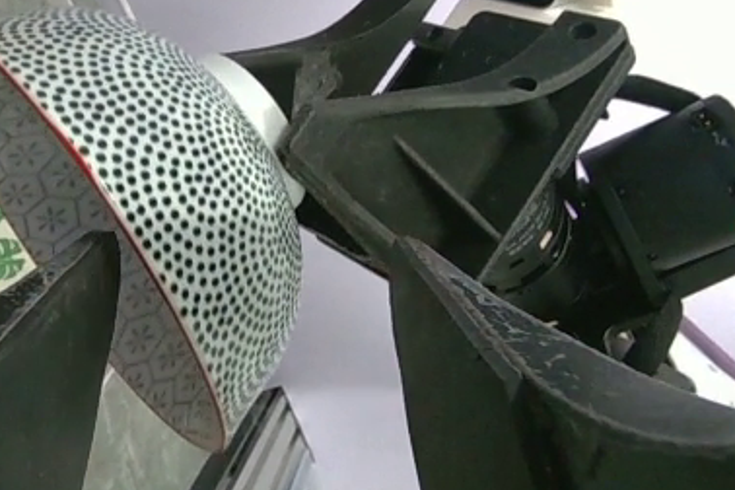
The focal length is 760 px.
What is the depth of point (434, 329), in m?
0.12
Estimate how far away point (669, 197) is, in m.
0.28
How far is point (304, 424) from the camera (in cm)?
83.3
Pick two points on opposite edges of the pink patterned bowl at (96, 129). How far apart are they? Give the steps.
Physical span ≈ 8.9 cm
Edge pixels: (12, 17), (273, 366)
Apparent span = √((273 - 12)² + (366 - 17)²) = 436 px
